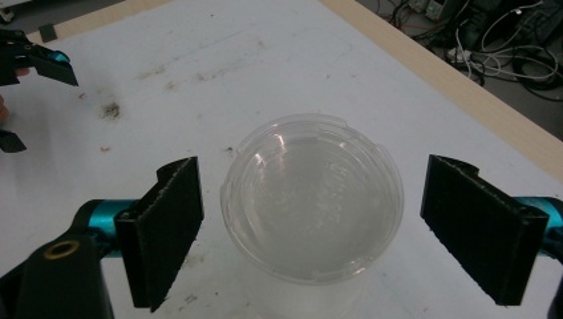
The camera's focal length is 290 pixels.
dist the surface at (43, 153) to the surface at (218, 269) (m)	0.239
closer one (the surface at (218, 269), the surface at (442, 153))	surface at (218, 269)
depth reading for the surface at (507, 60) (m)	1.285
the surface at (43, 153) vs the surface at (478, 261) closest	surface at (478, 261)
